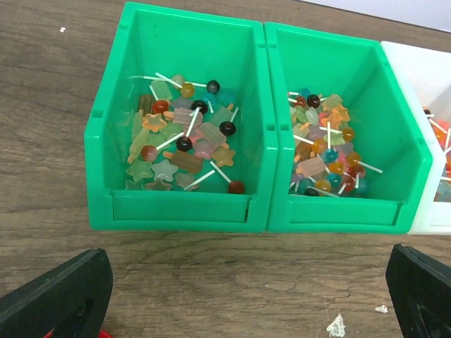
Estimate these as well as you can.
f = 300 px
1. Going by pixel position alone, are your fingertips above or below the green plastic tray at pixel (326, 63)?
In the frame, the fingertips are below the green plastic tray at pixel (326, 63).
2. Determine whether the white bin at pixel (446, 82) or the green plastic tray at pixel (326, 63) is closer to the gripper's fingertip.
Weighing the white bin at pixel (446, 82) against the green plastic tray at pixel (326, 63), the one closer to the hand is the green plastic tray.
